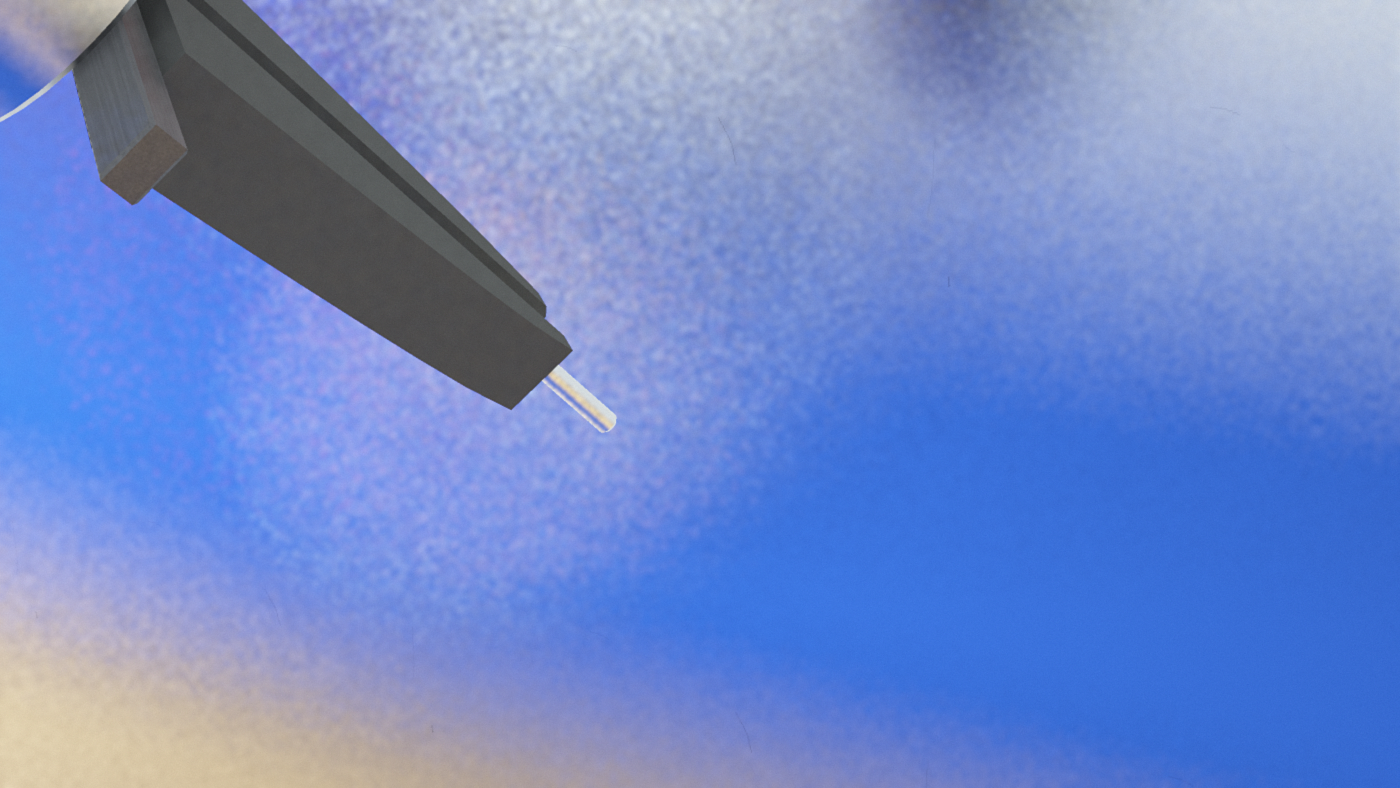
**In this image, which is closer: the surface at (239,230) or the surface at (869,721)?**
The surface at (239,230)

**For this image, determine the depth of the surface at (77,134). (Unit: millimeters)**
561 mm

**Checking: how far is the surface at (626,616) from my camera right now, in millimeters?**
523 mm

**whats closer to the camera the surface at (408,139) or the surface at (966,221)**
The surface at (966,221)

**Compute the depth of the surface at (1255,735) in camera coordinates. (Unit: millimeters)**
445 mm

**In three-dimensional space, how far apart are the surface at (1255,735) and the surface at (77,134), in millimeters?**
345 mm

